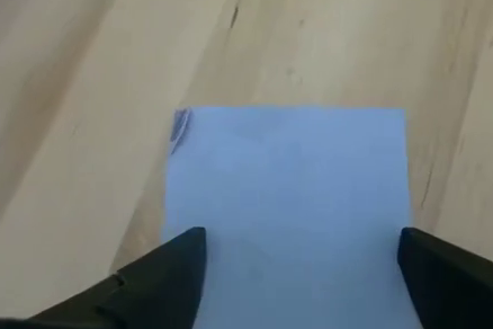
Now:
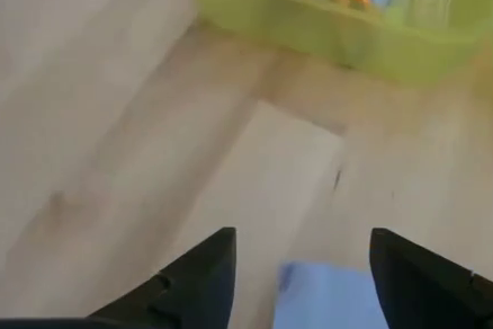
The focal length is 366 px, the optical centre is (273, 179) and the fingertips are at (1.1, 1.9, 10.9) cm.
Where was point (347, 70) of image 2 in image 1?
out of view
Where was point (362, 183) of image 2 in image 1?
[265, 16]
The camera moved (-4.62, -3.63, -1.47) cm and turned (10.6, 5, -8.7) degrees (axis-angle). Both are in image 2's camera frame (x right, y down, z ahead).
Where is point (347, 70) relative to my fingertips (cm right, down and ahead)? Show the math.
Match in image 1: out of view, so can't triangulate
Estimated depth ~ 17.5 cm
Right of the camera = (x - centre x) * depth / focal length = (347 - 273) * 17.5 / 366 = 3.5 cm
Down from the camera = (y - centre y) * depth / focal length = (70 - 179) * 17.5 / 366 = -5.2 cm
Offset = (right, down, depth) - fingertips = (3.5, -5.2, 17.5) - (1.1, 1.9, 10.9) = (2.4, -7.1, 6.6) cm
Between the fingers? no
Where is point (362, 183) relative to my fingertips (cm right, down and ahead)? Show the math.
Match in image 1: (265, 16)
Lens distortion: small
Corrected for the turn = (265, 16) rotated by (-10.6, -5, 8.7) degrees = (253, 90)
Parallax in x = 253 - 362 = -109 px
Pixels from centre = 253 - 273 = -20 px
Depth = (focal length * move right - pixels from centre * move ahead) / parallax = (366 * (-4.62) - (-20) * (-1.47)) / (-109) = (-1690.92 - 29.4) / (-109) = -1720.32 / (-109) = 15.8 cm
Right of the camera = (x - centre x) * depth / focal length = (362 - 273) * 15.8 / 366 = 3.8 cm
Down from the camera = (y - centre y) * depth / focal length = (183 - 179) * 15.8 / 366 = 0.2 cm
Offset = (right, down, depth) - fingertips = (3.8, 0.2, 15.8) - (1.1, 1.9, 10.9) = (2.7, -1.7, 4.9) cm
Between the fingers? no
